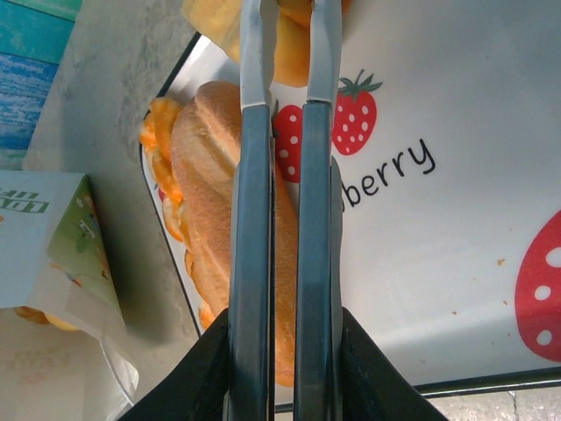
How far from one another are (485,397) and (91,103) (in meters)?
0.49

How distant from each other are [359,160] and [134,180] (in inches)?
11.04

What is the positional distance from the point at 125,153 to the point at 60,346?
9.00 inches

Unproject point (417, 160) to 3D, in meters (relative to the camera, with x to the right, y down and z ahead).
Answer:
(0.066, -0.023, 0.166)

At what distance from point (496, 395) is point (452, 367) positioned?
2.3 cm

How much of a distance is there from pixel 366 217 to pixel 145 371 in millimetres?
366

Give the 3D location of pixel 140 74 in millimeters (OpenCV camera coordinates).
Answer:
(-142, -135, 346)

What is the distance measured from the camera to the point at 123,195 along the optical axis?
1.324 feet

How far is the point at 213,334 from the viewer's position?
73 millimetres

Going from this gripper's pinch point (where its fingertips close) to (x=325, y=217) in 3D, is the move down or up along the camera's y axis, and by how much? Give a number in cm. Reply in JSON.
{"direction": "up", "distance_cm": 3.1}

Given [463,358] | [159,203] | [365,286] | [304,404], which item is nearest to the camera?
[304,404]

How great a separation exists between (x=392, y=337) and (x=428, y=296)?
3.2 cm

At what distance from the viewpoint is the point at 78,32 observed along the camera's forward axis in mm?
444

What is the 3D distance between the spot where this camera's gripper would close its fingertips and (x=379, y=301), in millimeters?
107

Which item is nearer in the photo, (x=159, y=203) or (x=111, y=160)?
(x=159, y=203)

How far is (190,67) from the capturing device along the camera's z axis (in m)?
0.27

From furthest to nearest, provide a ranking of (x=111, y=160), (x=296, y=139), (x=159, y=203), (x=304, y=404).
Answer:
1. (x=111, y=160)
2. (x=159, y=203)
3. (x=296, y=139)
4. (x=304, y=404)

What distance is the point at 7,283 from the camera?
29.2 centimetres

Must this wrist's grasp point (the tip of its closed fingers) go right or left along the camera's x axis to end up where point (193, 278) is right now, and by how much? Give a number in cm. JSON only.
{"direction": "left", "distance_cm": 6.7}

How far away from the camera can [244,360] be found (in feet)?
0.22

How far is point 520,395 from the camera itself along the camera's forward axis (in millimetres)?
149

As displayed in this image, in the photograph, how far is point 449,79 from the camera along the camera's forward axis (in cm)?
15.2

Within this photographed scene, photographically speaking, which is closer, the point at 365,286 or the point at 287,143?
the point at 365,286

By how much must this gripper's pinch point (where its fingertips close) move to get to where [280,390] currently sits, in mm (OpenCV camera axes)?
(-2, 93, 141)

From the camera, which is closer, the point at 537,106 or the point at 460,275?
the point at 537,106

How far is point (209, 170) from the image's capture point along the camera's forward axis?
0.646 ft

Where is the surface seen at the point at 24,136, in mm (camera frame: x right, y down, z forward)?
(-508, -143, 673)
